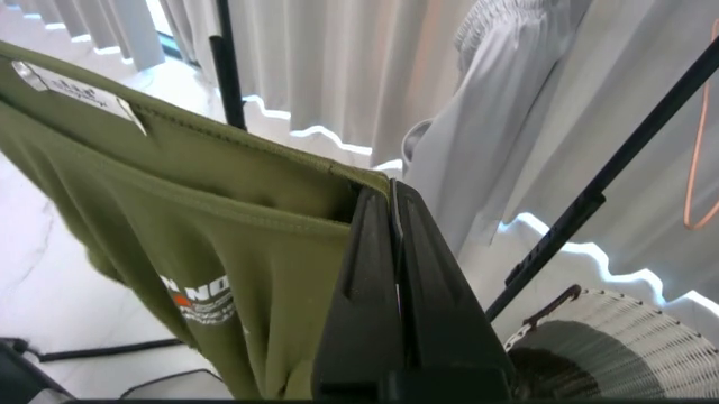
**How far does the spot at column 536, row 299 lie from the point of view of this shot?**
It's about 1234 millimetres away.

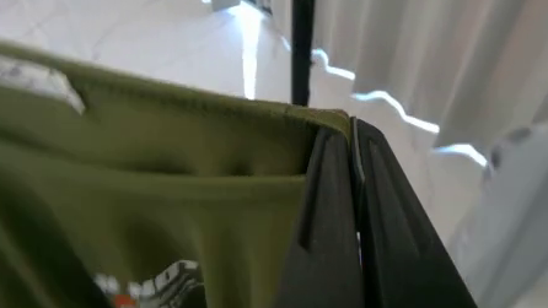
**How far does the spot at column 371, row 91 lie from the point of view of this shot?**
It's about 1609 millimetres away.

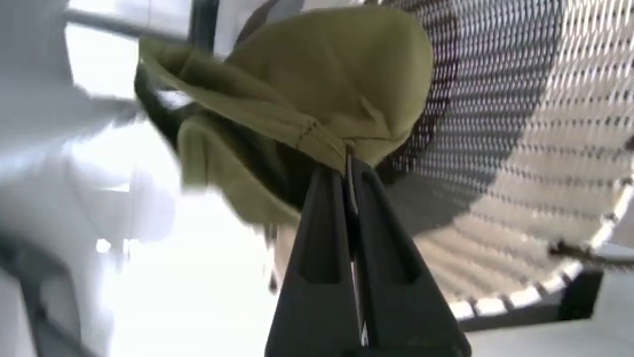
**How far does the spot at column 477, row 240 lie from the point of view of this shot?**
It's about 382 millimetres away.

